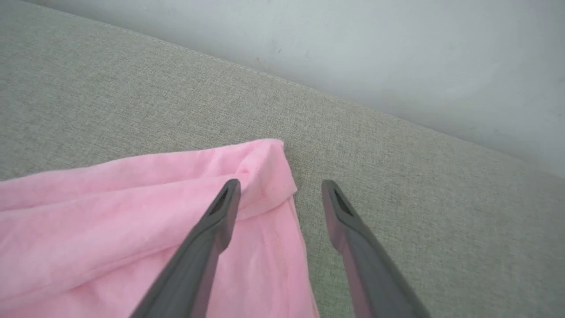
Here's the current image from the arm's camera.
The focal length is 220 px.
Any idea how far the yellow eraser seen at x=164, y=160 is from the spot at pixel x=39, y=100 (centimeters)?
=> Yellow eraser not visible.
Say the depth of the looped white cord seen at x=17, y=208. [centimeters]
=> Can't see any looped white cord.
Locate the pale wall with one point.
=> x=352, y=44
